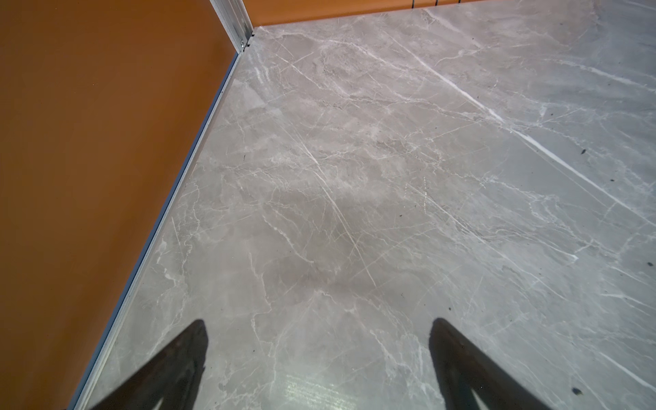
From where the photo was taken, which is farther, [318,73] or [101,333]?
[318,73]

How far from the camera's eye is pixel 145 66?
32.3cm

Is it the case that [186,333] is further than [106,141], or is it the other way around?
[106,141]

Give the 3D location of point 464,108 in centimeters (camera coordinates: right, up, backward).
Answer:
(17.6, 10.9, -28.5)

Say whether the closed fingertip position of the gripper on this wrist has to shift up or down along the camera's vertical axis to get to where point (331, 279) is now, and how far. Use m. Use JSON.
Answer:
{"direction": "down", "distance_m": 0.024}

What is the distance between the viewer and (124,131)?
30.2 centimetres

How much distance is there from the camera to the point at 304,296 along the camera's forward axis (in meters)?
0.23

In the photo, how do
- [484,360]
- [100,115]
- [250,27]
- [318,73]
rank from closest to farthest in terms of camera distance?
[484,360] → [100,115] → [318,73] → [250,27]

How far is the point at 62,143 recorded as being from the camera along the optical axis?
0.25 meters

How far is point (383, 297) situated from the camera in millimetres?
218

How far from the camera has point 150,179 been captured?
0.33m

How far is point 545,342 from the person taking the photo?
0.18 meters

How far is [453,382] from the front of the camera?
0.273 ft

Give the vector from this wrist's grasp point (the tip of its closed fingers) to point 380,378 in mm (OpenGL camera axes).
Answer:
(49, -89, -98)

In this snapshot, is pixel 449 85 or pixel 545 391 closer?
pixel 545 391

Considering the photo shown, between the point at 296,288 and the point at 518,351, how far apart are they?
7.63 inches

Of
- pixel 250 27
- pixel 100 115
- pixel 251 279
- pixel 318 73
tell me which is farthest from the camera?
pixel 250 27

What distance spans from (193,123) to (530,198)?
47.3 centimetres

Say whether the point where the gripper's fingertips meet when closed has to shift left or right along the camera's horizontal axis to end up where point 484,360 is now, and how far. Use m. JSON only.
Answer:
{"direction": "right", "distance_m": 0.051}

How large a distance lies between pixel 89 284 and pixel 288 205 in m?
0.25

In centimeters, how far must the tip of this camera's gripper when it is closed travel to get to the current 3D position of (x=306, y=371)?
14.6

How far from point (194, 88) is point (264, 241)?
11.94 inches

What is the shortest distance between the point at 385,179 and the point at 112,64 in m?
0.36

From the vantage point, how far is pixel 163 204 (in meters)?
0.35

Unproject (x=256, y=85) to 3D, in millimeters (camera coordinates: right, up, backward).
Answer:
(-116, 187, -396)

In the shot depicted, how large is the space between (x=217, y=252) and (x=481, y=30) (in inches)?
18.28

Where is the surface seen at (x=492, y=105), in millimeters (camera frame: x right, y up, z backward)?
(205, 109, -278)
